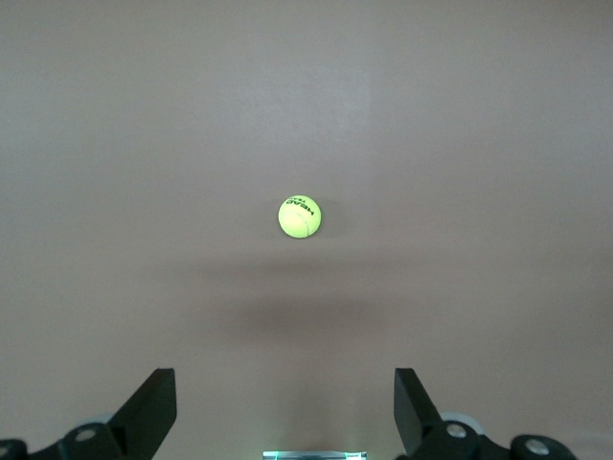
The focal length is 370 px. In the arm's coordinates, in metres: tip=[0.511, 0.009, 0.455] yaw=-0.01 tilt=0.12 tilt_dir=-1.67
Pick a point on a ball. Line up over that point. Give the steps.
Ball: at (299, 217)
Spot straight below the gripper: (305, 221)
Gap right in the picture ~ -0.009 m
Gap up in the picture ~ 0.007 m
Picture right, in the arm's axes = (cos(yaw), sin(yaw)) = (cos(-0.01), sin(-0.01)) = (1.000, -0.010)
Picture up, in the arm's axes = (-sin(yaw), cos(yaw)) = (0.010, 1.000)
Move = gap right * picture right + gap up * picture up = -0.009 * (1.000, -0.010) + 0.007 * (0.010, 1.000) = (-0.009, 0.007) m
Target = tip + move = (0.511, 0.009) + (-0.009, 0.007) = (0.502, 0.016) m
Distance to move = sqrt((-0.009)**2 + 0.007**2) = 0.011 m
Lined up already (within 0.02 m)? 0.011 < 0.02, so yes
